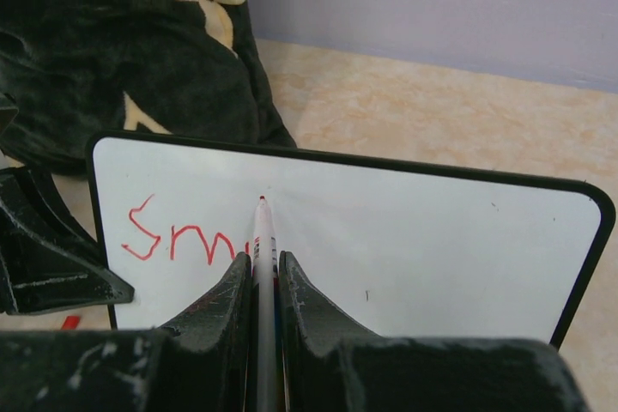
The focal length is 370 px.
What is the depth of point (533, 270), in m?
0.197
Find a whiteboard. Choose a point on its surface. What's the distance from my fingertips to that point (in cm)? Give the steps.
Where the fingertips would meet: pixel (268, 260), depth ≈ 14.9 cm
Whiteboard: pixel (448, 251), depth ≈ 20.7 cm
Ahead = object depth - fingertip depth = 20.7 - 14.9 = 5.8 cm
Right of the fingertips ≈ 9.9 cm
Down from the fingertips ≈ 0.3 cm
Total distance = √(ahead² + right² + down²) = √(5.8² + 9.9² + 0.3²) = 11.5 cm
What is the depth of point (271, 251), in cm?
14.5
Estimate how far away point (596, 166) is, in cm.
40.6
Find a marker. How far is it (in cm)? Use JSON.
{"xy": [266, 352], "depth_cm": 9.5}
